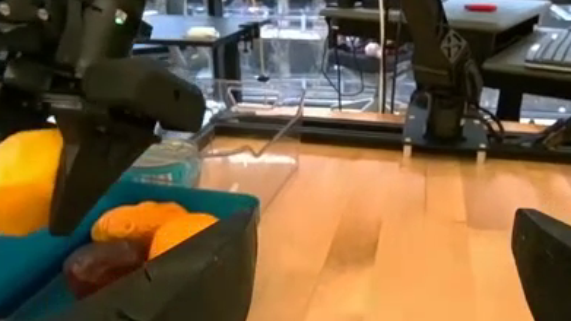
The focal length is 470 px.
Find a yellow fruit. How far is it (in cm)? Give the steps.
Location: (12, 178)
Edge pixels: (1, 234), (19, 133)
Size in pixels = sqrt((19 - 1)**2 + (234 - 133)**2) = 103 px
Physical size ~ 5.9 cm
Distance from the camera = focal length * physical size / size in pixels = 470 * 5.9 / 103 = 26.9 cm
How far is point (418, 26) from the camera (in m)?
0.619
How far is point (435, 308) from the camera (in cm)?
40.7
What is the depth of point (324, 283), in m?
0.436
